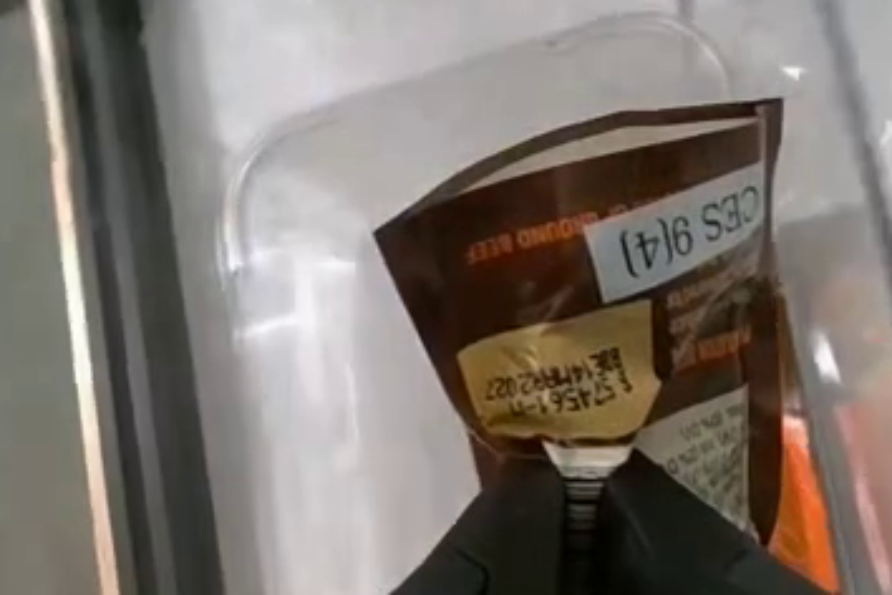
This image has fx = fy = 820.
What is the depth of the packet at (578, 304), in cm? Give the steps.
Real span ≈ 4.1 cm
Endpoints: (578, 124), (578, 480)
Span in pixels = 480 − 124 = 356 px
Depth = focal length × real span ÷ span in pixels = 820 × 4.1 ÷ 356 = 9.4 cm
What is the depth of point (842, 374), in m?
0.183
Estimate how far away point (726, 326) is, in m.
0.105
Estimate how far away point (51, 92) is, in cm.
24.9
